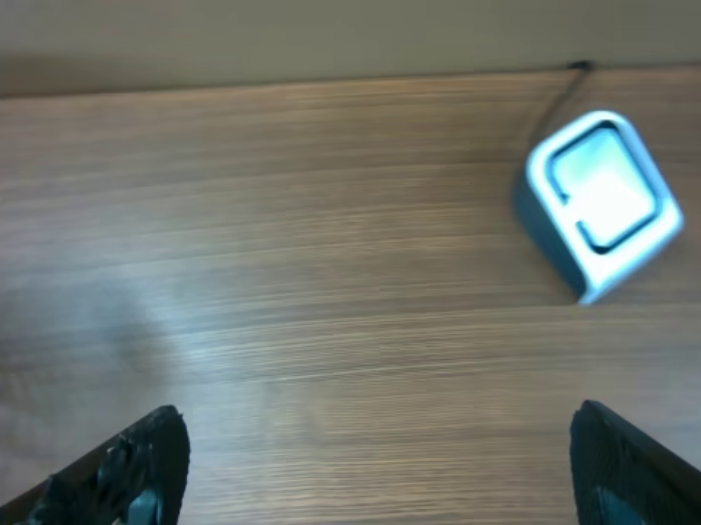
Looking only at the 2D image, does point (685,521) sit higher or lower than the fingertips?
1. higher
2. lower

2.

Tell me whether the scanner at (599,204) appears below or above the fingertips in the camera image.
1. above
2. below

1.

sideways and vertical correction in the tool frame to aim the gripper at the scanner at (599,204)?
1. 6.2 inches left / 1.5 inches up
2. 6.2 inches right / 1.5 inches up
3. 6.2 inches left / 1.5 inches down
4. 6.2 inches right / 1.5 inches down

4.

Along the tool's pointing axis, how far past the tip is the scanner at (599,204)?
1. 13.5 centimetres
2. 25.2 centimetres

2.

